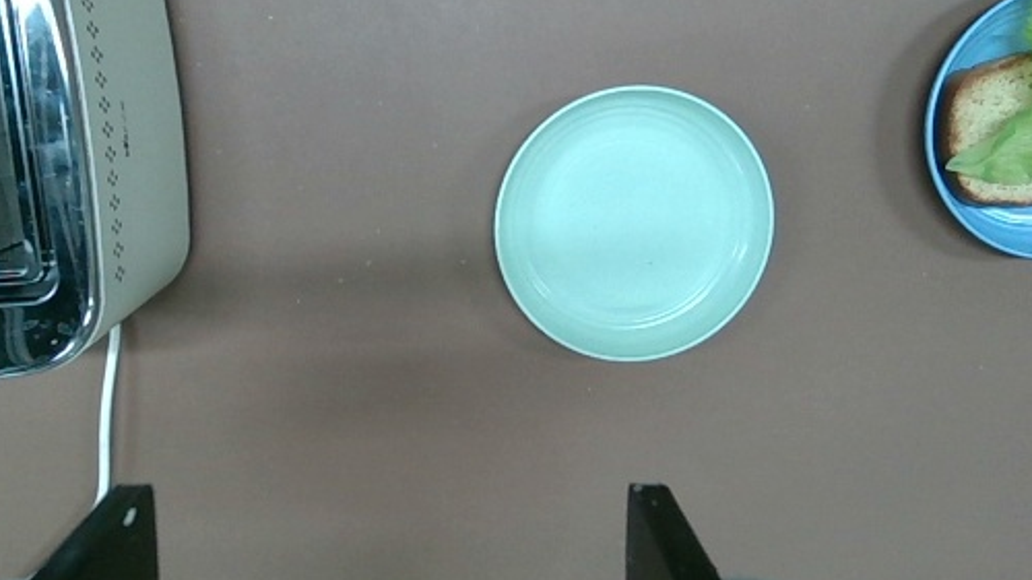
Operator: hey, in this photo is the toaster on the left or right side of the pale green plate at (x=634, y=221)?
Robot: left
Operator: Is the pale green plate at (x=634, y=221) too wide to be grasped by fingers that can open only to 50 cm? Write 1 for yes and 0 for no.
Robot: 0
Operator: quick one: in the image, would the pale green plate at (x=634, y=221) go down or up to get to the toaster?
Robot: up
